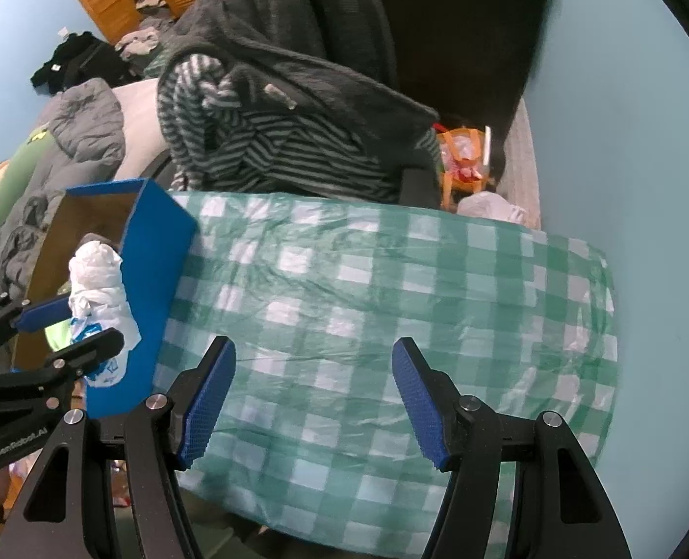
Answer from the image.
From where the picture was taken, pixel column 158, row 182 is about 53.9 cm away.
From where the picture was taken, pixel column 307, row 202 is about 35.9 cm away.
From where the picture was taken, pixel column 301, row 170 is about 54.8 cm away.
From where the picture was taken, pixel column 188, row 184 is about 55.2 cm away.
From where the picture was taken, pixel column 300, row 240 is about 34.5 cm away.
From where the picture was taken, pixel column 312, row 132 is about 48.3 cm away.
